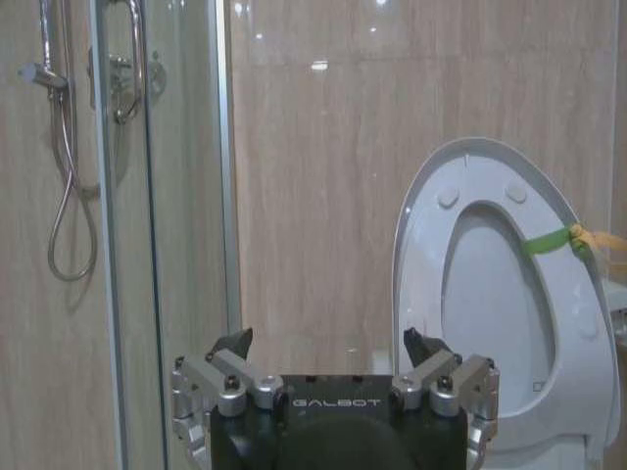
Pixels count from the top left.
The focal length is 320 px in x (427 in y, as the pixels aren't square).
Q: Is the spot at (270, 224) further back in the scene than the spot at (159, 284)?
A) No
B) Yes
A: B) Yes
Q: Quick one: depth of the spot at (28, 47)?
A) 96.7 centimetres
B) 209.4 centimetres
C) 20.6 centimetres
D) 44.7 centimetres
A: A) 96.7 centimetres
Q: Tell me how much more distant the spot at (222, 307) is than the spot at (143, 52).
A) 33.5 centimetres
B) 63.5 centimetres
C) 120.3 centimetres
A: A) 33.5 centimetres
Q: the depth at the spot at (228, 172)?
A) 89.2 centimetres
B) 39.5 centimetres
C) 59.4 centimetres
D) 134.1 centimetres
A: A) 89.2 centimetres
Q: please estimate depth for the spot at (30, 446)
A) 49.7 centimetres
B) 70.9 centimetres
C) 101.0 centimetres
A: C) 101.0 centimetres
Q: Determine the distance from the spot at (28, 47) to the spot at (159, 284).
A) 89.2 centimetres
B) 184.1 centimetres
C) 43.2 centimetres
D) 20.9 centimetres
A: A) 89.2 centimetres
